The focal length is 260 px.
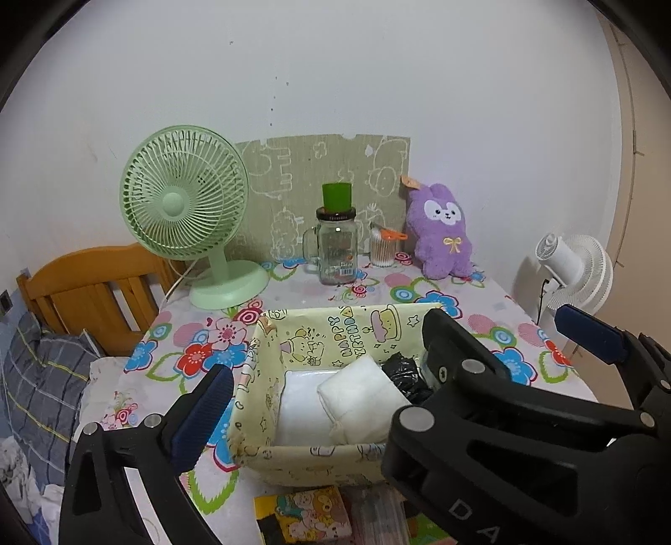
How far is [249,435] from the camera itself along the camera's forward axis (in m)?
0.156

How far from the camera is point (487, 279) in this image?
0.506 m

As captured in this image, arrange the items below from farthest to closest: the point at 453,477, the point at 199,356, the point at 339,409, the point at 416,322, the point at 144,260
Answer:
1. the point at 144,260
2. the point at 199,356
3. the point at 416,322
4. the point at 339,409
5. the point at 453,477

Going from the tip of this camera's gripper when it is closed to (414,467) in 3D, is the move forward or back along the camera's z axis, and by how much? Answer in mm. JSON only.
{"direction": "back", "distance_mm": 79}

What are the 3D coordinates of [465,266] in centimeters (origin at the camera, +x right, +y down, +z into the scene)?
(27.1, -5.8, 50.0)

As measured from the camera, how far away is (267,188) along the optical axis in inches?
20.36

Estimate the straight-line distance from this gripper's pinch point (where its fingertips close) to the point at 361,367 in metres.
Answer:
0.140

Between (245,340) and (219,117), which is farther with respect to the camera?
(219,117)

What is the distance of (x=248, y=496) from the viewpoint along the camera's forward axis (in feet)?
0.581

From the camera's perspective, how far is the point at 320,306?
44.2 centimetres

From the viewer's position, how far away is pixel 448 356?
0.079 metres

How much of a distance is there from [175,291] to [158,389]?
283mm

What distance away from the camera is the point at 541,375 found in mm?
272

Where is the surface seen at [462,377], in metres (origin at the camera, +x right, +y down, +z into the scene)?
(0.034, 0.023, 0.061)

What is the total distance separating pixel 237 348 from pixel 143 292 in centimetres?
44.0

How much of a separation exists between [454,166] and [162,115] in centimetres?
70.3

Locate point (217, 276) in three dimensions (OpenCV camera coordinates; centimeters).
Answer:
(-24.0, -3.2, 47.1)

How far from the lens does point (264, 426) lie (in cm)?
19.3

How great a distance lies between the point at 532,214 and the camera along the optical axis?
61.4cm

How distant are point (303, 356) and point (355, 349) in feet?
0.195

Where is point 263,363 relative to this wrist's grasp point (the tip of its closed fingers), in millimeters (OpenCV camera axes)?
(-69, 31, 98)

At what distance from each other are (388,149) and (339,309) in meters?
0.426

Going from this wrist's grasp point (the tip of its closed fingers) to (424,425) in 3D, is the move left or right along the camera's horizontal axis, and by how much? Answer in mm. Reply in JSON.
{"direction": "right", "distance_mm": 19}

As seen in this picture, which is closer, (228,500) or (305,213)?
(228,500)

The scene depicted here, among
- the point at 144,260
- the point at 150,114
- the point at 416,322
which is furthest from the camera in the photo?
the point at 144,260

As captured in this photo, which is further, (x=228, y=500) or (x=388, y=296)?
(x=388, y=296)

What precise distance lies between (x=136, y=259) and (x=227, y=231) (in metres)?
0.365
